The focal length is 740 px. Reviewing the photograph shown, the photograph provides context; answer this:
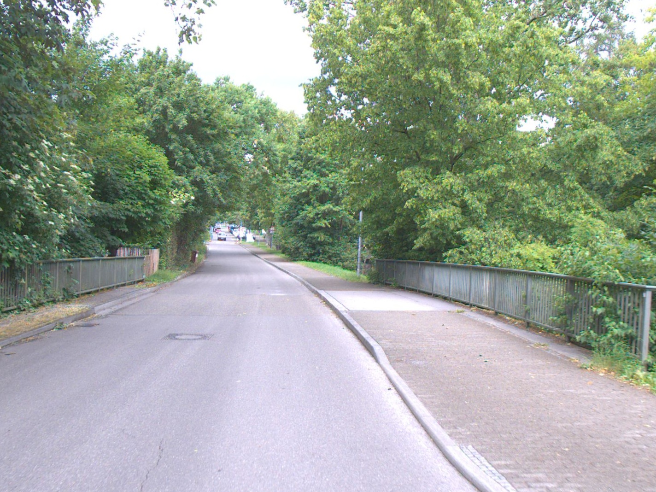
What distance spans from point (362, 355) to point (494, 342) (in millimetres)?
2262

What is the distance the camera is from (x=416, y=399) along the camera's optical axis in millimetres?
7508

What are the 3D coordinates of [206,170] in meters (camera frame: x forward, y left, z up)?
(39.54, 6.50, 3.82)

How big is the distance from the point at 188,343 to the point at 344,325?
12.9ft

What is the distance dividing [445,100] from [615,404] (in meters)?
17.2

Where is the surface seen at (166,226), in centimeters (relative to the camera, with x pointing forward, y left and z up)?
(3469, 754, 87)

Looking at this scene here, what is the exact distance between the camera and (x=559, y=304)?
39.7 ft

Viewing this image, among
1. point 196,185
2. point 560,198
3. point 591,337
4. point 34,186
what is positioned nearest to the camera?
point 591,337

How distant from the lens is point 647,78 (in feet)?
112

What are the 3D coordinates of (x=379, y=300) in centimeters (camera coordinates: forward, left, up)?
(1998, -140, -138)

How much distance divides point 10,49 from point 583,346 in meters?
9.20

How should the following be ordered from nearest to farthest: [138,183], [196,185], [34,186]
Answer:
[34,186] < [138,183] < [196,185]

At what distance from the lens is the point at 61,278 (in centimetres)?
1741

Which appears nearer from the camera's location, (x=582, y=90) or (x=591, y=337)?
(x=591, y=337)

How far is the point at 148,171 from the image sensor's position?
28.4 metres

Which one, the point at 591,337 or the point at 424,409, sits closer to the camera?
the point at 424,409

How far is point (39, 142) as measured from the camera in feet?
43.1

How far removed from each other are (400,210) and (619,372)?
51.8 feet

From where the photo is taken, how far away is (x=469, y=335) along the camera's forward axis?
12.1 metres

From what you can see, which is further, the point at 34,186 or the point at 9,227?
the point at 9,227

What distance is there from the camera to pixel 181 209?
35838mm

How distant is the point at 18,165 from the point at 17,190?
0.41 meters

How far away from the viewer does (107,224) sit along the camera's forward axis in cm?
2735
